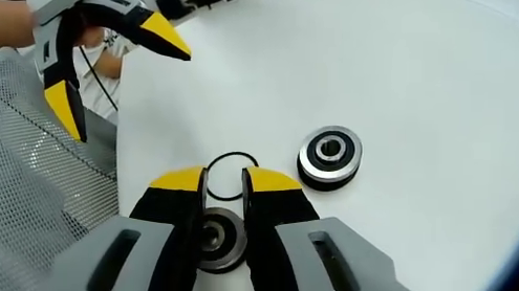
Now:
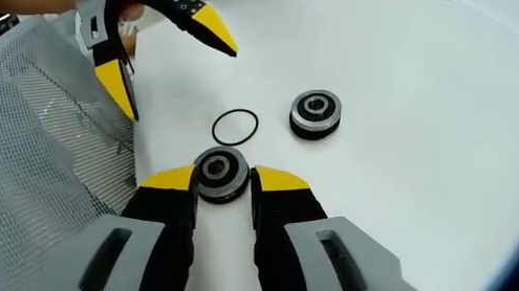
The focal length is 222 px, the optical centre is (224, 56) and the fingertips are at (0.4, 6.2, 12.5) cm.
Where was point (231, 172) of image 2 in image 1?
[228, 240]
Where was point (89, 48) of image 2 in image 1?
[41, 73]
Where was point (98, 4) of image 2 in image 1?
[51, 29]
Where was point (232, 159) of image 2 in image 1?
[227, 226]
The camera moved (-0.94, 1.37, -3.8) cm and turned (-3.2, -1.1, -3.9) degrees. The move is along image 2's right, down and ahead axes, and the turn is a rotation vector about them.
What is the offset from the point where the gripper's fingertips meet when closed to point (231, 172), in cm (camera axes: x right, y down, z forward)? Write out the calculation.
Match in image 1: (228, 240)
Lens distortion: too large to triangulate
Estimated depth: about 13.7 cm
Right of the camera: about 0.5 cm
Down from the camera: about 7.9 cm
From the fingertips = (right, down, depth) - fingertips = (0.5, 7.9, 13.7) - (0.4, 6.2, 12.5) = (0.1, 1.7, 1.2) cm
Is that point where the fingertips would close? maybe
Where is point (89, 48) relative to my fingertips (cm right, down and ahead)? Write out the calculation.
Match in image 1: (41, 73)
Lens distortion: too large to triangulate
Estimated depth: about 15.9 cm
Right of the camera: about -11.1 cm
Down from the camera: about -0.7 cm
From the fingertips = (right, down, depth) - fingertips = (-11.1, -0.7, 15.9) - (0.4, 6.2, 12.5) = (-11.5, -6.9, 3.4) cm
Is that point where the fingertips would close? no
